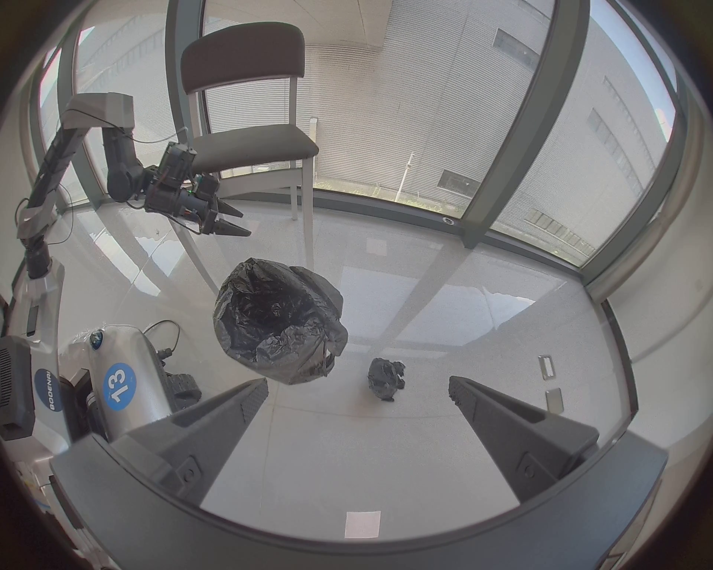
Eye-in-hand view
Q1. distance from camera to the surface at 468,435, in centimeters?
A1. Roughly 44.3 cm

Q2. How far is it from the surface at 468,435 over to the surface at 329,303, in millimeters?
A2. Roughly 591 mm

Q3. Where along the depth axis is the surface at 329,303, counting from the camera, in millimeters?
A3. Roughly 363 mm

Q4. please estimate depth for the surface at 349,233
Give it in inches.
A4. Roughly 34.2 in

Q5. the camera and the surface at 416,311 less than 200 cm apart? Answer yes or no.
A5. Yes

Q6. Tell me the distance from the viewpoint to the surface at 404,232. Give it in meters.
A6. Roughly 0.941 m

